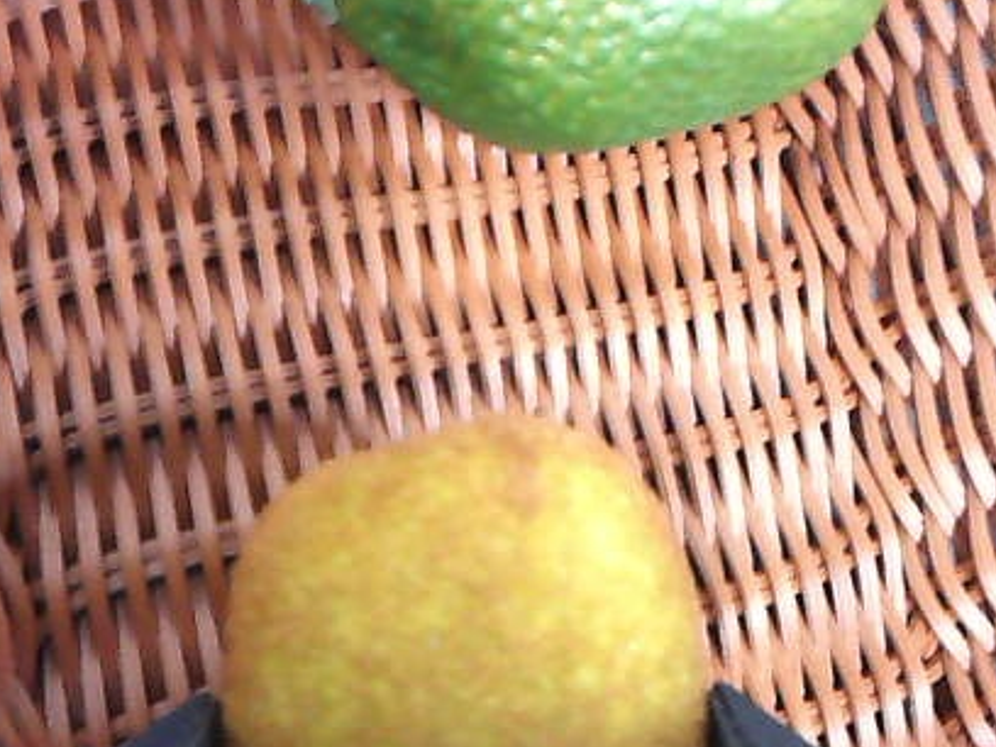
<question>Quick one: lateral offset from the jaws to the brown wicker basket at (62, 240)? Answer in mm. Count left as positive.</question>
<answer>59</answer>
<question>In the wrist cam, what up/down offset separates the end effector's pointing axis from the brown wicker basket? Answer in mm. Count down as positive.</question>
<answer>-44</answer>
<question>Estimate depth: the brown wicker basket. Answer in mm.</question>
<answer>160</answer>
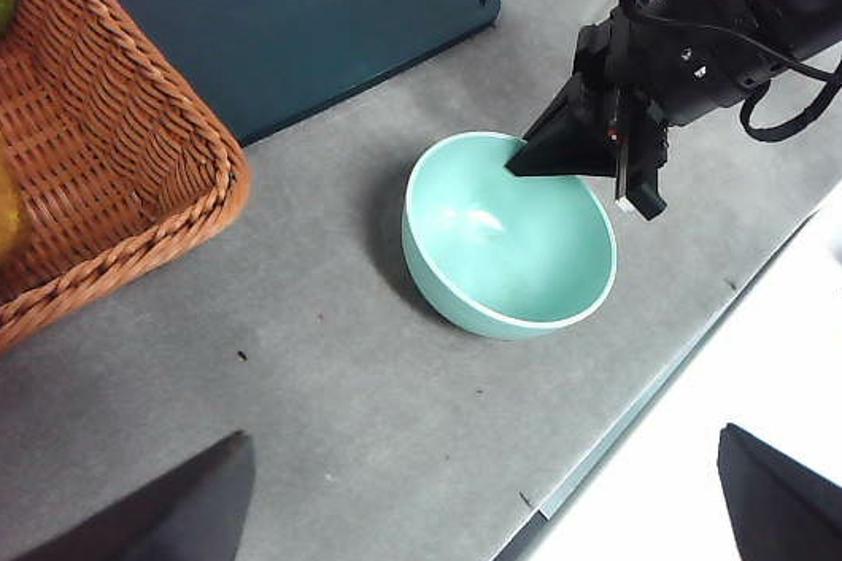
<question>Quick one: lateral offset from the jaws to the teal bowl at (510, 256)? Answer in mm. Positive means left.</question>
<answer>-12</answer>
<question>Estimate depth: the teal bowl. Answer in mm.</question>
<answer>430</answer>
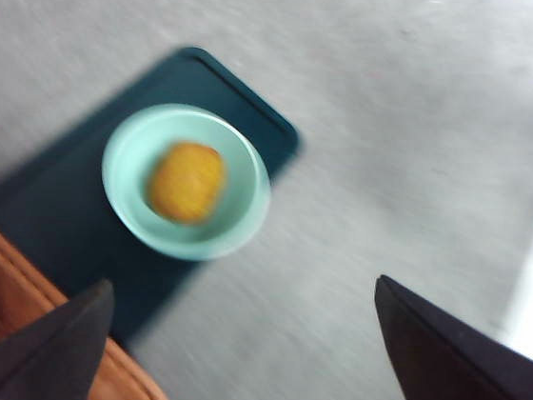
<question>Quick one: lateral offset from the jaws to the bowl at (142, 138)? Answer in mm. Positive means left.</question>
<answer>88</answer>
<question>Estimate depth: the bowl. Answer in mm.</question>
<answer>361</answer>
